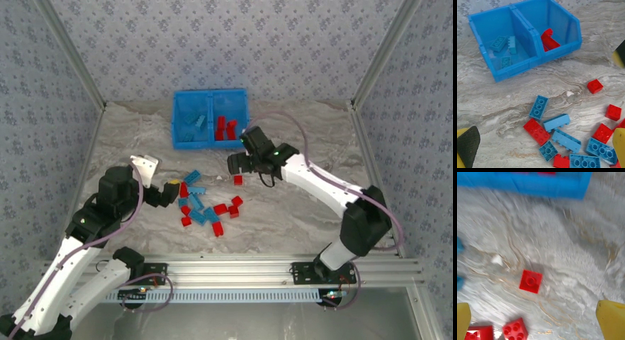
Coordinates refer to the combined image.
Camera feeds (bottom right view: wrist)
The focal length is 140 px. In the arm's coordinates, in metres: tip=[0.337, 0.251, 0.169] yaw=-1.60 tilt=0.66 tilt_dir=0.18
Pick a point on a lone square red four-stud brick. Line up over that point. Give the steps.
Lone square red four-stud brick: pixel (531, 281)
Spot straight below the gripper: (546, 293)
Offset right in the image ≈ -0.022 m
Offset up in the image ≈ 0.020 m
Image right, in the arm's axes = (cos(yaw), sin(yaw)) = (cos(-1.60), sin(-1.60)) = (-0.029, -1.000)
Image up, in the arm's axes = (-sin(yaw), cos(yaw)) = (1.000, -0.029)
Move = offset right · image right + offset up · image up = -0.022 · (-0.029, -1.000) + 0.020 · (1.000, -0.029) = (0.021, 0.021) m
New position = tip + move = (0.337, 0.251) + (0.021, 0.021) = (0.358, 0.272) m
Length of the move = √(0.021² + 0.021²) = 0.030 m
Lined up already (within 0.02 m)? 0.030 ≥ 0.02, so no
